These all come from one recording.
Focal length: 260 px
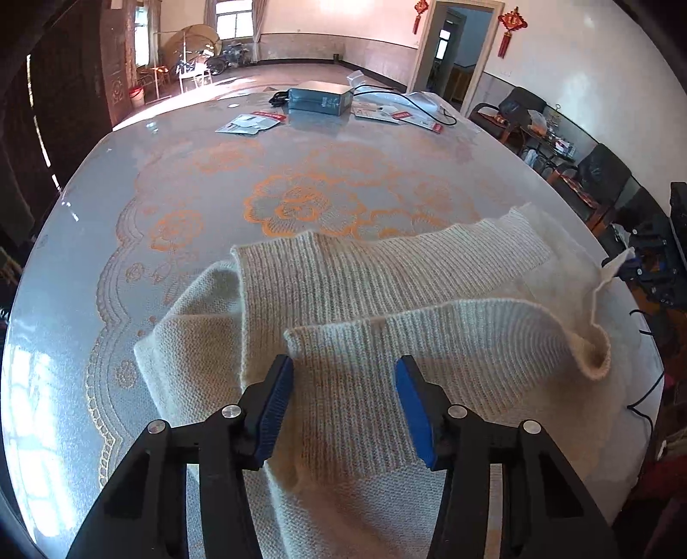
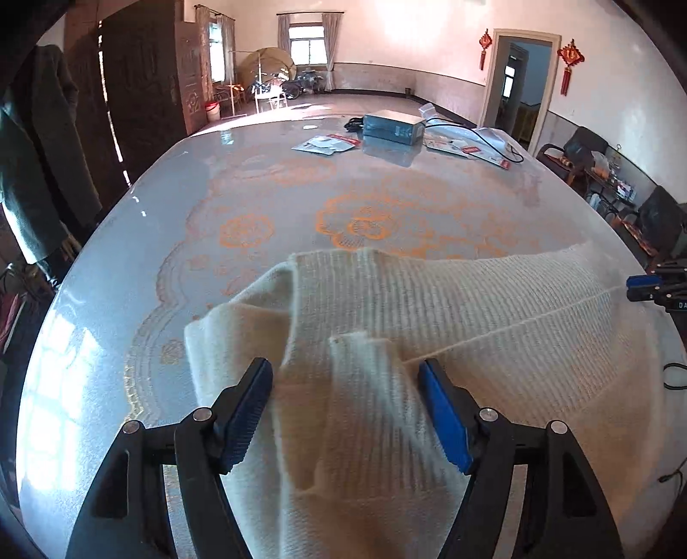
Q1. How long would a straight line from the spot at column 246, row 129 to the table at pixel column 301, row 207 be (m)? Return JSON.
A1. {"estimate_m": 0.432}

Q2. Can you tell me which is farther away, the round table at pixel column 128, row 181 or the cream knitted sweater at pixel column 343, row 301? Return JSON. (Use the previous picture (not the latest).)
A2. {"estimate": "round table"}

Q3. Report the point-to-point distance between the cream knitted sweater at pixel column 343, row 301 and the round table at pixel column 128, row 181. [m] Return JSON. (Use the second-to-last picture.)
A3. {"estimate_m": 0.344}

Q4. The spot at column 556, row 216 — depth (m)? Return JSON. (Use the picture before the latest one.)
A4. {"estimate_m": 0.344}

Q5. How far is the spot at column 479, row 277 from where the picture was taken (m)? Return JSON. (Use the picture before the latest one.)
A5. {"estimate_m": 0.171}

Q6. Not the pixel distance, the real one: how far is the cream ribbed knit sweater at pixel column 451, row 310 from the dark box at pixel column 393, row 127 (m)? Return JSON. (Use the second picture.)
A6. {"estimate_m": 0.414}

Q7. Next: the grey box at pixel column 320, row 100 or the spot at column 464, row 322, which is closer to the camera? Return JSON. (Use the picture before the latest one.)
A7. {"estimate": "spot at column 464, row 322"}

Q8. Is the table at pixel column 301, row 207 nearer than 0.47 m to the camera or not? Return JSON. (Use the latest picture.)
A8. {"estimate": true}

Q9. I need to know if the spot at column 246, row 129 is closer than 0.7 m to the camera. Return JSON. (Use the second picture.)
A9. {"estimate": true}

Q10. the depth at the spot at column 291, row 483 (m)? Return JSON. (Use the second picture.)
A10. {"estimate_m": 0.087}

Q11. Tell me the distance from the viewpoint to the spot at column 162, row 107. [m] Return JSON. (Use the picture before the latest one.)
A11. {"estimate_m": 2.613}

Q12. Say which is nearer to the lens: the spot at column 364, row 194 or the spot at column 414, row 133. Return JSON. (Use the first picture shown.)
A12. {"estimate": "spot at column 364, row 194"}

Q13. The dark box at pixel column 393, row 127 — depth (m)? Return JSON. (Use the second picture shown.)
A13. {"estimate_m": 0.411}

